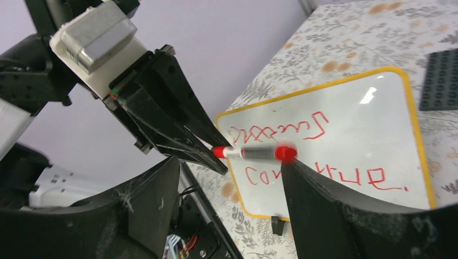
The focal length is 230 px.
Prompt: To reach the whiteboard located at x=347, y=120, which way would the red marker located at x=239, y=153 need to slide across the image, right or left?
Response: right

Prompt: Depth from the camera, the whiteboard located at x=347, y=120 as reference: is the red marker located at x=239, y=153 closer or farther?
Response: closer

